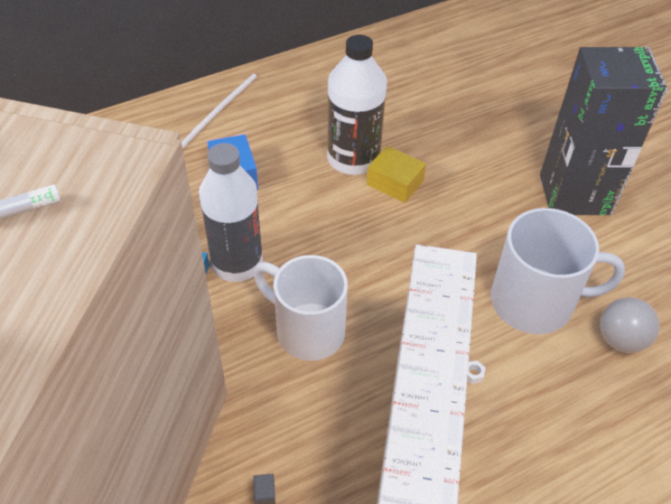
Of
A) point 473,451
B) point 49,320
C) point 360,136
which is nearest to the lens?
point 49,320

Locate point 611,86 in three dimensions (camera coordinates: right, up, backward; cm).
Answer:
(27.6, 16.6, -78.2)

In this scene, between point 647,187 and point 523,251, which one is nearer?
point 523,251

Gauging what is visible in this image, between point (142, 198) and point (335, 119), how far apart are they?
0.467m

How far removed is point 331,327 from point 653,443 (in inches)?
12.84

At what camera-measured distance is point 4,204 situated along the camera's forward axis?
0.456 meters

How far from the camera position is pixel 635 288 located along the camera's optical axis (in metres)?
0.862

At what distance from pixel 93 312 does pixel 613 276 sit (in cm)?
56.0

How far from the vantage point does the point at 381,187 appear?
94.1 centimetres

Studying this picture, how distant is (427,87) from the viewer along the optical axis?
3.524 ft

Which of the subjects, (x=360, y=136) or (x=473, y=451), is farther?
(x=360, y=136)

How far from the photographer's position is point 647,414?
2.510 ft

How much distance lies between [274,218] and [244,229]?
12.4 centimetres

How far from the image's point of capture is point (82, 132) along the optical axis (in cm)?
51.1

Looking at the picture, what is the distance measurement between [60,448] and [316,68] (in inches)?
30.43

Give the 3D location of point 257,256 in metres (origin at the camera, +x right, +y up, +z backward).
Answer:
(-0.084, -0.005, -0.848)

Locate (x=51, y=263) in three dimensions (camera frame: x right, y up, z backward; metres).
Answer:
(-0.161, -0.006, -0.442)

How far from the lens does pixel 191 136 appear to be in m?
0.995

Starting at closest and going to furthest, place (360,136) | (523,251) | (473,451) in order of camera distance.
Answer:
(473,451), (523,251), (360,136)

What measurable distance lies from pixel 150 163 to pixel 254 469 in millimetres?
346

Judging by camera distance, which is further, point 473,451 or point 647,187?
point 647,187

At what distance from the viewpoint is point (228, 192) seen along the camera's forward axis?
760 mm

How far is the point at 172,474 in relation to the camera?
645 mm
